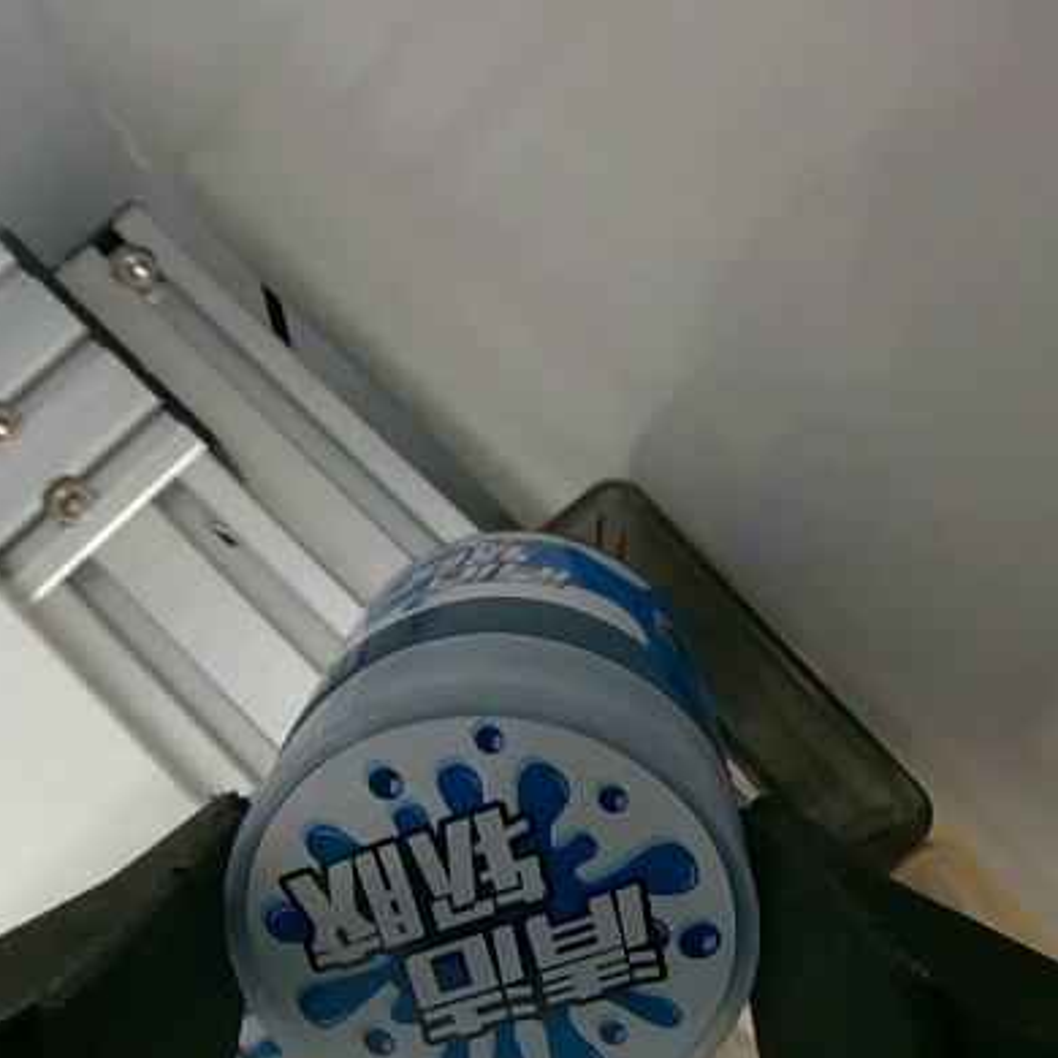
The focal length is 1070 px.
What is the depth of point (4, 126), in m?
0.28
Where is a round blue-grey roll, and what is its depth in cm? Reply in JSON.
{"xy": [500, 926], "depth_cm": 12.0}
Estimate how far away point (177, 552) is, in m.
0.27
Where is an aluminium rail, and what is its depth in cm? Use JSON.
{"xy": [42, 438], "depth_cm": 27.5}
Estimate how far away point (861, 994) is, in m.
0.09
